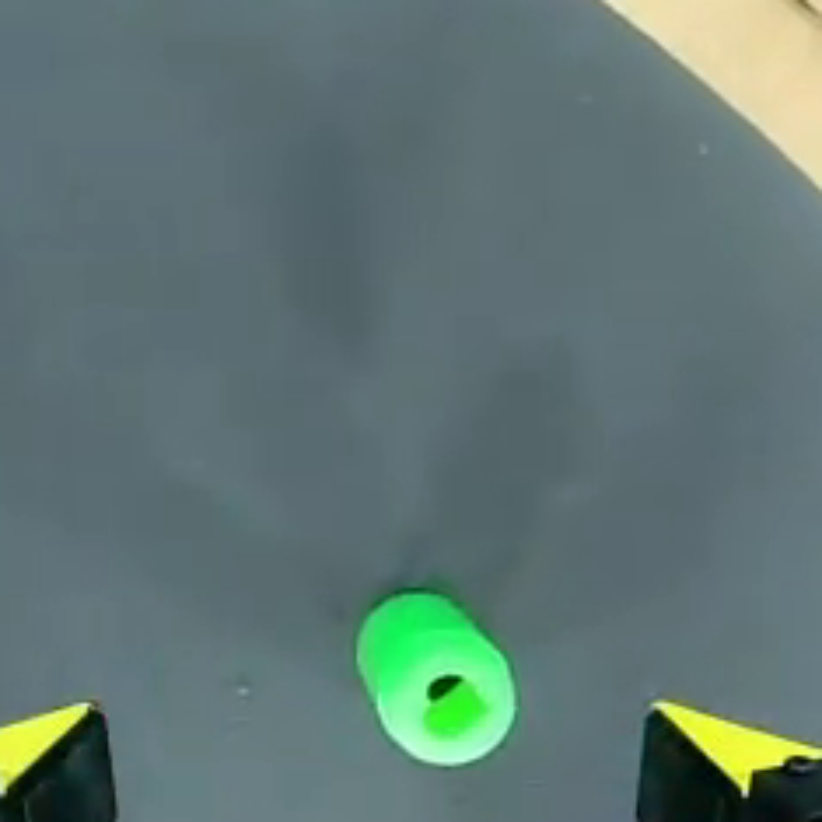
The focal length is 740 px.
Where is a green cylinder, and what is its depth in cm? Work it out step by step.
Position in the image: (438, 683)
Opposite edges: (386, 727), (480, 633)
Size in pixels = √((480 - 386)² + (727 - 633)²) = 133 px
Physical size ≈ 2.3 cm
Depth = focal length · physical size / size in pixels = 740 · 2.3 / 133 = 12.8 cm
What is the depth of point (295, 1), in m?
0.180
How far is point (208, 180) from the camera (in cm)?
17.5
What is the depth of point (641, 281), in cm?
18.0
